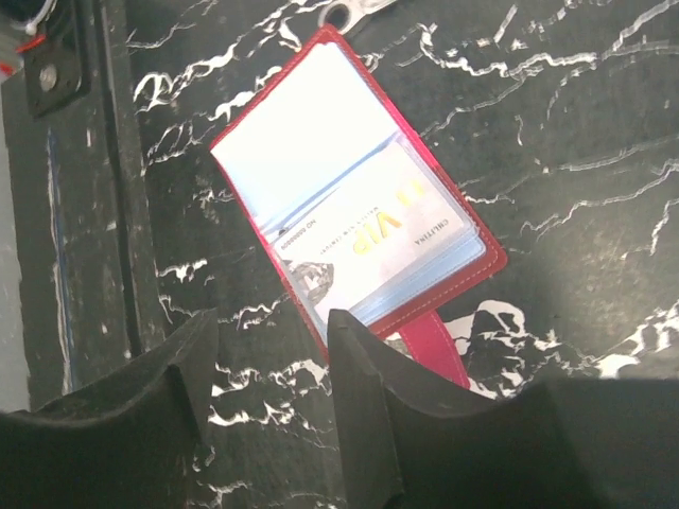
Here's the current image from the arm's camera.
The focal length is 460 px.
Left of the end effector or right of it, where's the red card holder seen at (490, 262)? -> From what I can see, right.
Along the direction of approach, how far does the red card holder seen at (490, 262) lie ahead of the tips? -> 5.1 cm ahead.
